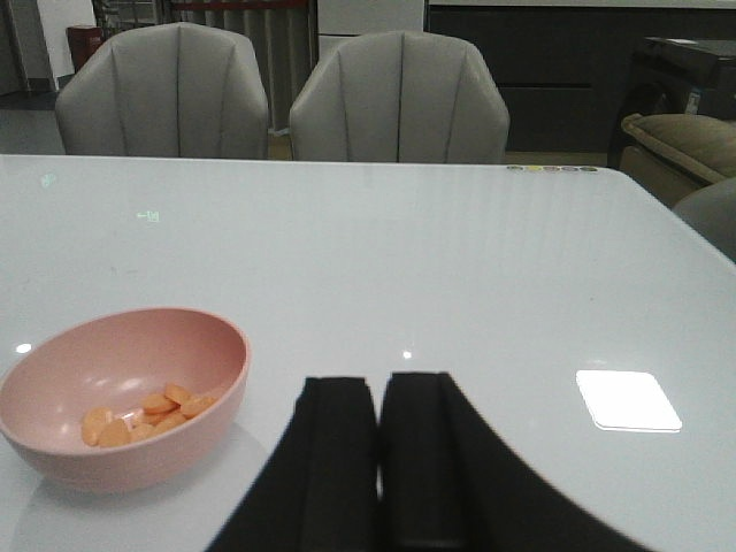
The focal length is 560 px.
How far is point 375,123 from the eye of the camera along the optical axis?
1311mm

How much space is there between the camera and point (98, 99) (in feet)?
4.240

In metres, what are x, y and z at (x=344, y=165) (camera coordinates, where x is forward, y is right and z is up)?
(0.903, -0.032, 0.156)

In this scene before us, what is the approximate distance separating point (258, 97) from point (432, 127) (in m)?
0.398

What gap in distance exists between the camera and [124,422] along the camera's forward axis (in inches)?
14.14

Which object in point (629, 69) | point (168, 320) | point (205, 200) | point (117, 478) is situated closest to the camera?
point (117, 478)

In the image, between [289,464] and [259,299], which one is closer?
[289,464]

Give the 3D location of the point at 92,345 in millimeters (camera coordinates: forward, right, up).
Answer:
(379, -180, -55)

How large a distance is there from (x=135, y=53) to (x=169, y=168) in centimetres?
61.5

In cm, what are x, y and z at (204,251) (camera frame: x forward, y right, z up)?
(60.6, -17.1, 1.2)

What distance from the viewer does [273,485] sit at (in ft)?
0.260

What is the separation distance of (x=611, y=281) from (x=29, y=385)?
49.5 cm

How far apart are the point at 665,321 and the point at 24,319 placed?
1.790ft

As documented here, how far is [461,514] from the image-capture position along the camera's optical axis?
0.075 metres

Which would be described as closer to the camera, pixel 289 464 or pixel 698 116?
pixel 289 464

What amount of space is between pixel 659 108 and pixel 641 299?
1.536 meters

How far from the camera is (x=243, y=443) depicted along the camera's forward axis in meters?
0.354

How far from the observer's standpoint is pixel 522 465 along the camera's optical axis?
82 mm

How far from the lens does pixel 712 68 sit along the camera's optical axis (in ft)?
5.183

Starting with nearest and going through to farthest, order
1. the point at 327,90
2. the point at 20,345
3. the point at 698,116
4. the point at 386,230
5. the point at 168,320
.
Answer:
the point at 168,320 < the point at 20,345 < the point at 386,230 < the point at 327,90 < the point at 698,116

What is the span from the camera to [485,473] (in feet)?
0.264

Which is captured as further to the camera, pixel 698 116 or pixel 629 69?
pixel 629 69

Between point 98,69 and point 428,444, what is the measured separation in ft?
4.682
